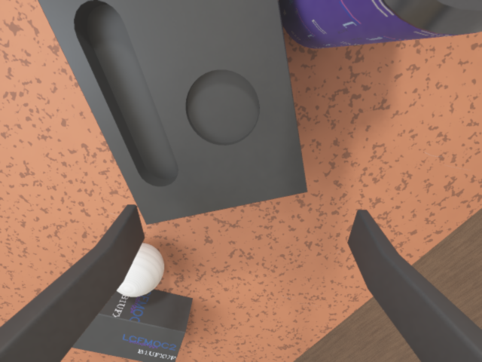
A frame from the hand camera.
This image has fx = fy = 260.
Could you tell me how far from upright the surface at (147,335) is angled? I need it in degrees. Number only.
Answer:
90
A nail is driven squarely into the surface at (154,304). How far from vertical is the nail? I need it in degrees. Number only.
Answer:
90
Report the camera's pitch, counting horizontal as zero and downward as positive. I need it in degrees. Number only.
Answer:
64
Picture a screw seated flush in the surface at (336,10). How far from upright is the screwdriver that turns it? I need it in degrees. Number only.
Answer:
90
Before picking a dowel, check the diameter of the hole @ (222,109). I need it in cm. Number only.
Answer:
3.5
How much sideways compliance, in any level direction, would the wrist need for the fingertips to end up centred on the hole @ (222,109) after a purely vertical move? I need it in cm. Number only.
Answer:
5.0
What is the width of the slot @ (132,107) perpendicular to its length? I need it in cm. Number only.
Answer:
2.2
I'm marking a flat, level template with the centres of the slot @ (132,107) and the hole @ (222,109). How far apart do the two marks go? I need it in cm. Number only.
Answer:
4.3
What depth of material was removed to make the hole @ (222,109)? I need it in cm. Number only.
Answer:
0.4
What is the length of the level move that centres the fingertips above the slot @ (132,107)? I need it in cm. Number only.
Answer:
7.3
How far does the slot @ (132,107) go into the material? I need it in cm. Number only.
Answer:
1.0
